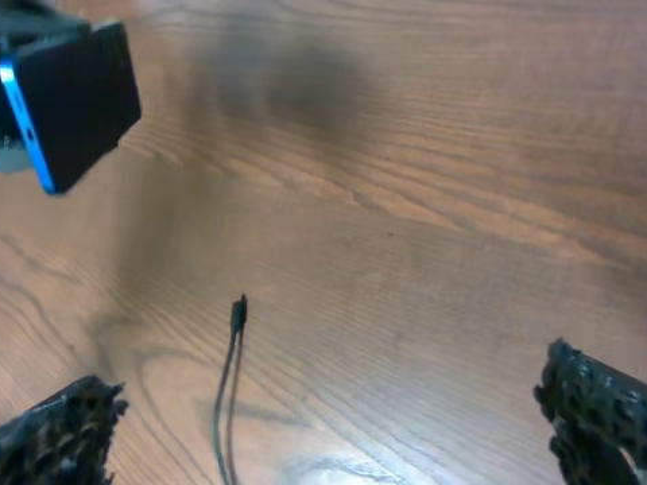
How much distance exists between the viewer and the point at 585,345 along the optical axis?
272 mm

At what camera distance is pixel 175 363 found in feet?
1.374

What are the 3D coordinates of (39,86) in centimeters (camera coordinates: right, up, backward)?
(-15.2, 8.4, -22.8)

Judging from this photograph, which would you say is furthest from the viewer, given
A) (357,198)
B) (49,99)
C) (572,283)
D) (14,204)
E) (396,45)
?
(14,204)

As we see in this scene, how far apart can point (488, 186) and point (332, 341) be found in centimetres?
17.0

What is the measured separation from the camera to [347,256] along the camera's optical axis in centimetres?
36.9

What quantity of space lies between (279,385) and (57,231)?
0.436 meters

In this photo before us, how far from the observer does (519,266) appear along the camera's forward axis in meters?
0.304

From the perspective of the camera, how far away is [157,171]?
1.748 ft

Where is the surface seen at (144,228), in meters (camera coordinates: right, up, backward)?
(-0.210, 0.017, -0.507)

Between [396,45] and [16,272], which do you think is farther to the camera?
[16,272]

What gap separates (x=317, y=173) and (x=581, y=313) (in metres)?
0.242

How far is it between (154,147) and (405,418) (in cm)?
44.2

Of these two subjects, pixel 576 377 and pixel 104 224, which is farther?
pixel 104 224

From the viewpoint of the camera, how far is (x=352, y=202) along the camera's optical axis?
0.385 metres

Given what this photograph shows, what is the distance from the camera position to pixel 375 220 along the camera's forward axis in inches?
14.51

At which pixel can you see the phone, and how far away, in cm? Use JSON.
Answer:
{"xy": [85, 93], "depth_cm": 26.8}

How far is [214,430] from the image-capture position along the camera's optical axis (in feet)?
1.226
